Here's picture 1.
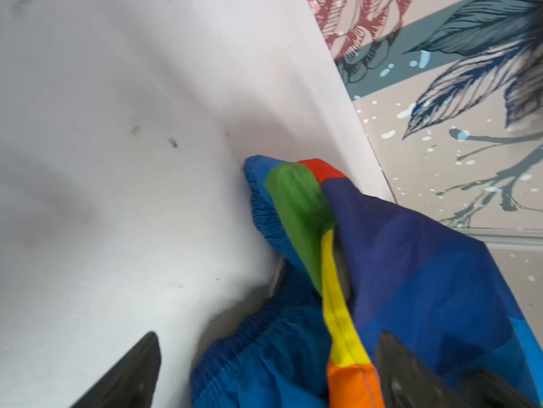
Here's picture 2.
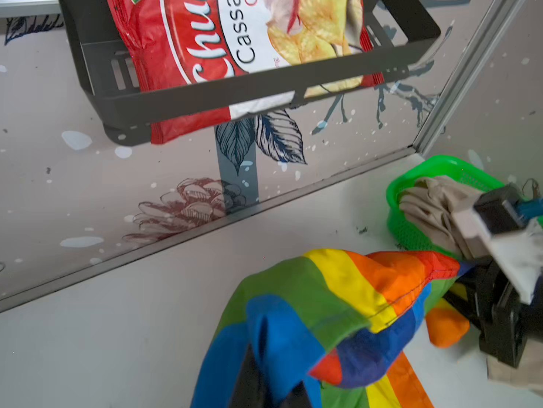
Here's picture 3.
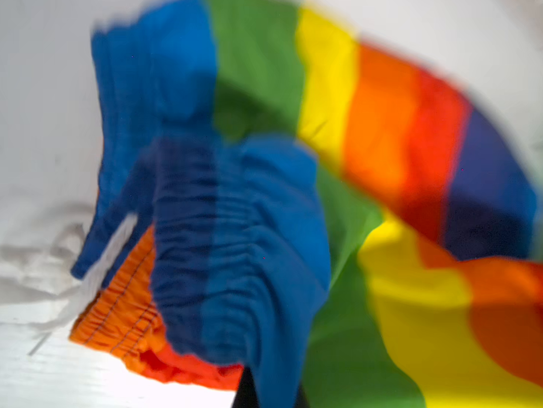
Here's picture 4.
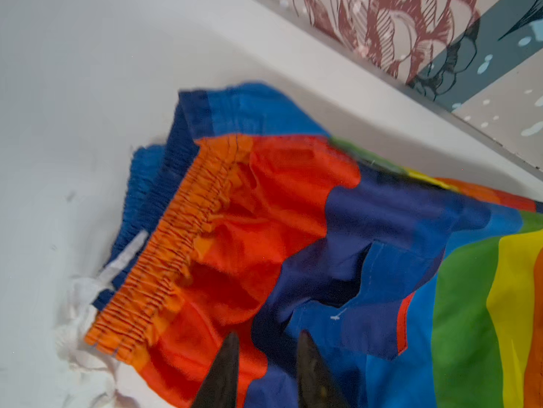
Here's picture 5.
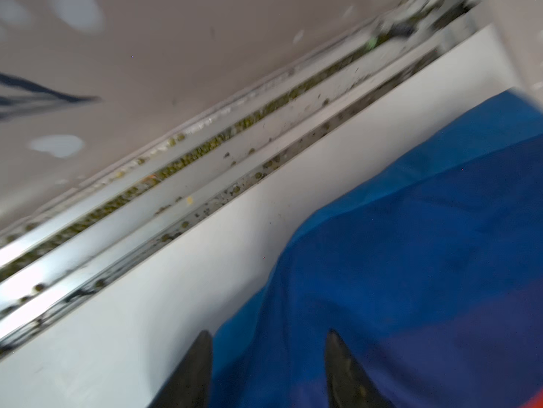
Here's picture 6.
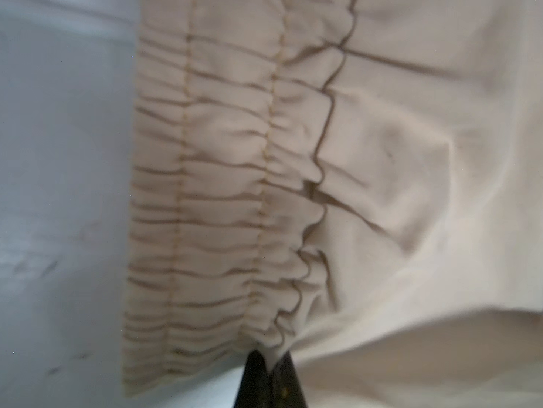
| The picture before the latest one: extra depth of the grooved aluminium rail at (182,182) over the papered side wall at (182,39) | 3 inches |
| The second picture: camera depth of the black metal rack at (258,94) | 10 inches |
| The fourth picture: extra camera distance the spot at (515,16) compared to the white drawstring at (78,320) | 4 inches |
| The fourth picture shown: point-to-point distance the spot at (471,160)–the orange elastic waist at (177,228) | 16 inches |
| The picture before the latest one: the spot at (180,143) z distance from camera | 8 inches |
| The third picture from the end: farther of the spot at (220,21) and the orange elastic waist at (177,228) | the spot at (220,21) |
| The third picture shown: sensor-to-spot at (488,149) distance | 12 inches |
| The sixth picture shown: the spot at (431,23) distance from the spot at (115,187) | 4 inches |
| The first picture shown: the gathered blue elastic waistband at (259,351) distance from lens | 7 inches |
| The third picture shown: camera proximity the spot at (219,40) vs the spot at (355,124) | the spot at (219,40) |
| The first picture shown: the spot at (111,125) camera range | 5 inches |
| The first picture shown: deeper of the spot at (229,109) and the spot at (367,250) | the spot at (229,109) |
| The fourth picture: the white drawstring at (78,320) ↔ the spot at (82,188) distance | 4 inches |
